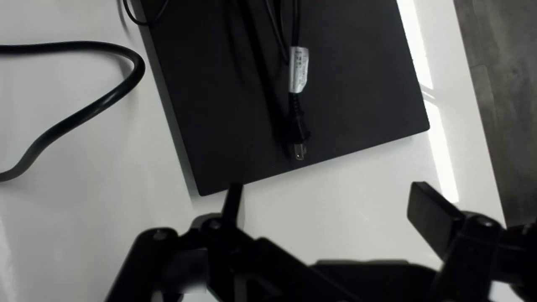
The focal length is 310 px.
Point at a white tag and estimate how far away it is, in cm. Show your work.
Position in the image: (299, 58)
Opposite edges: (296, 93), (300, 47)
Apparent span = √((300 − 296)² + (93 − 47)²) = 46 px
Real span ≈ 3.5 cm
Distance = focal length × real span ÷ apparent span = 310 × 3.5 ÷ 46 = 23.6 cm
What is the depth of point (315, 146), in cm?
28.6
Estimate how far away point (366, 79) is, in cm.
28.7
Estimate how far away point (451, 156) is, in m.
0.31
